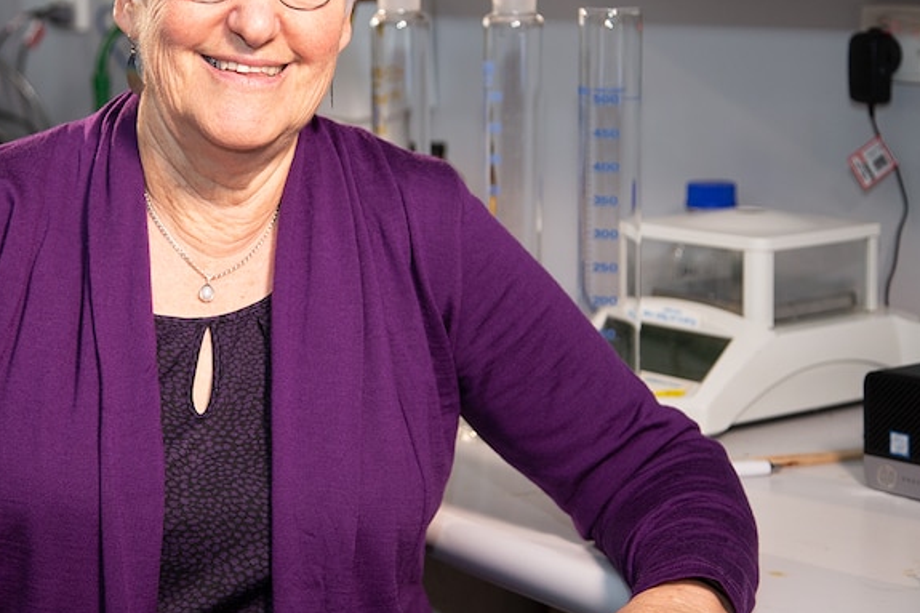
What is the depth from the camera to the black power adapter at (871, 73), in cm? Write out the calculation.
Edge pixels: (870, 27), (871, 109)
Physical size across the view ≈ 9.9 cm
Size in the image = √((871 − 870)² + (109 − 27)²) = 82 px
Focal length ≈ 1500 px
Distance = focal length × physical size ÷ size in the image = 1500 × 9.9 ÷ 82 = 181.1 cm
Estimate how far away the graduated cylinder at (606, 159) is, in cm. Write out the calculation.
Edge pixels: (610, 7), (610, 305)
Physical size across the view ≈ 34.1 cm
Size in the image = 305 − 7 = 298 px
Distance = focal length × physical size ÷ size in the image = 1500 × 34.1 ÷ 298 = 171.6 cm
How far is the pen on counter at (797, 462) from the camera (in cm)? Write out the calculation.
Edge pixels: (735, 471), (862, 452)
Physical size across the view ≈ 13.6 cm
Size in the image = √((862 − 735)² + (471 − 452)²) = 128 px
Distance = focal length × physical size ÷ size in the image = 1500 × 13.6 ÷ 128 = 159.4 cm
